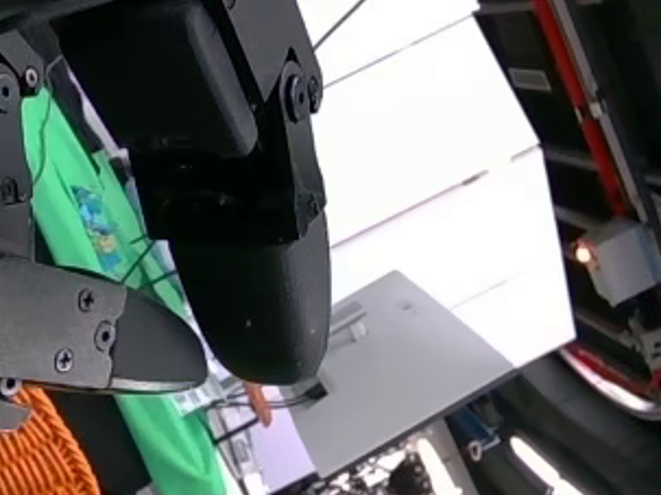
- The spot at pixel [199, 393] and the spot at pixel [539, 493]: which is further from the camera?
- It would be the spot at pixel [539, 493].
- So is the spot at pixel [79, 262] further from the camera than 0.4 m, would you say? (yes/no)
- yes
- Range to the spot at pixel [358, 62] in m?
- Around 1.91 m.
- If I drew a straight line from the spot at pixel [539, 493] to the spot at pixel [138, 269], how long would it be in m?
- I get 5.36 m.
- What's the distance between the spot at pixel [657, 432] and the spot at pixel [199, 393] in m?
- Somewhere around 5.53 m.
